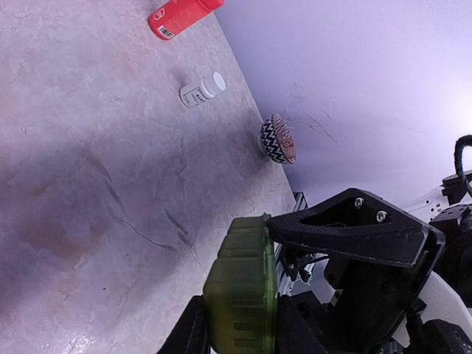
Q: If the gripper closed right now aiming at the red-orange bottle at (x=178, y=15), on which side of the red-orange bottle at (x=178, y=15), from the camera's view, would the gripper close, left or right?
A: Right
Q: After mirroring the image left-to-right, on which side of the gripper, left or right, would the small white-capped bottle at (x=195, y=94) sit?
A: Right
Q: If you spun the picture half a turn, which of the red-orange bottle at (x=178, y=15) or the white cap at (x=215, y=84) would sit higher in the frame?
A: The white cap
